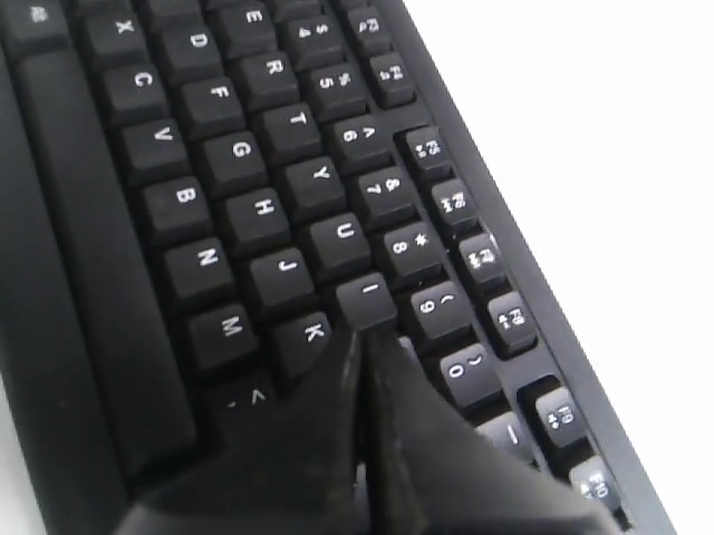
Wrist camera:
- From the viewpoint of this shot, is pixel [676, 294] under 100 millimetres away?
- no
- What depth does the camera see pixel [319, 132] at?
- 168 millimetres
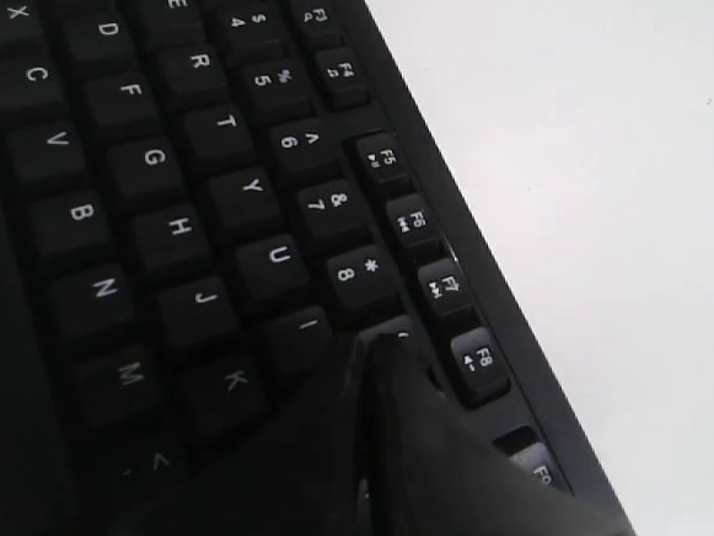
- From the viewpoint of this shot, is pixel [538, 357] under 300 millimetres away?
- yes
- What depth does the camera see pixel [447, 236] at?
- 156 millimetres
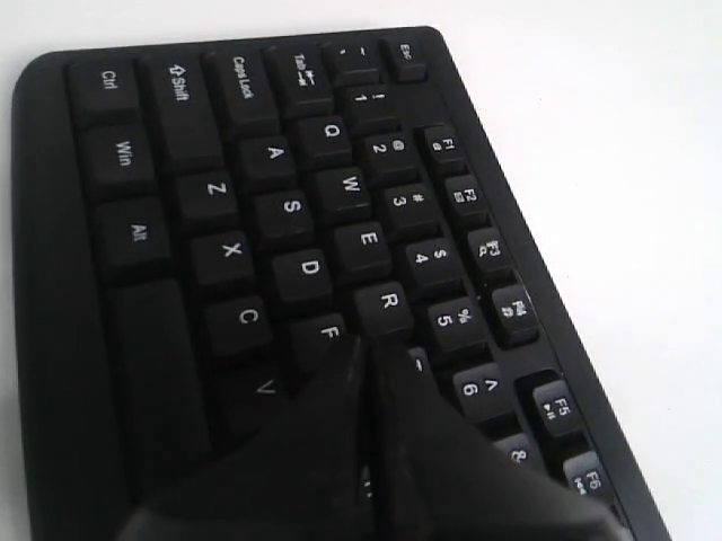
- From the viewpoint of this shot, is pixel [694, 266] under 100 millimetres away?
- no
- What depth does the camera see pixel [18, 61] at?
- 173 millimetres
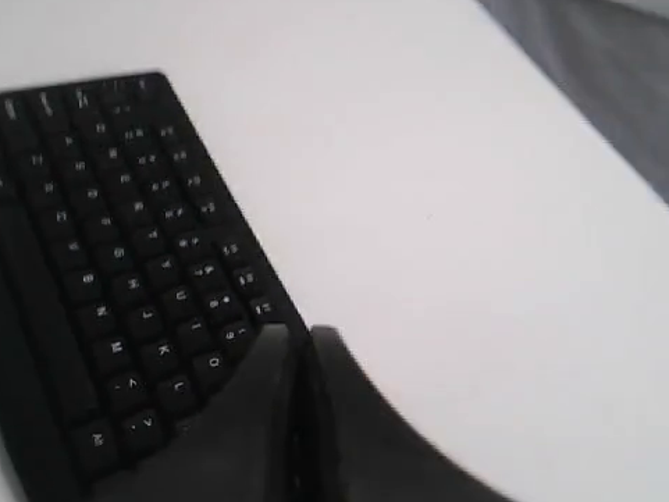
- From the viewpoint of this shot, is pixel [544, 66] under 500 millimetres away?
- no
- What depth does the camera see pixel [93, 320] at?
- 313 millimetres
